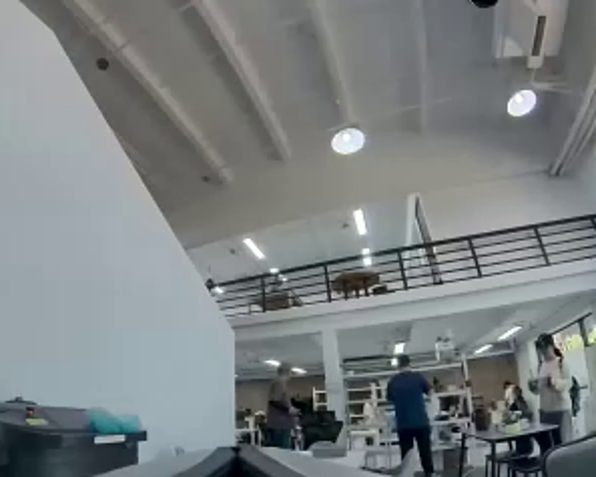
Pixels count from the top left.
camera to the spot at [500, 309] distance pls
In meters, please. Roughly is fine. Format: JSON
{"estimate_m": 4.75}
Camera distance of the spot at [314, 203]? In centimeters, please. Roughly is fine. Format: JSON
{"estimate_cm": 641}
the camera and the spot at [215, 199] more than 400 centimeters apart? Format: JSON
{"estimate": true}
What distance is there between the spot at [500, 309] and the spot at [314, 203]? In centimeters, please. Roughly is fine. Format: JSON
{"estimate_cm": 395}
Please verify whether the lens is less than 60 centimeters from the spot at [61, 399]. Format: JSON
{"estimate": false}
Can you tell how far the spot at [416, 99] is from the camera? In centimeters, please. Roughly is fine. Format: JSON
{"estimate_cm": 578}
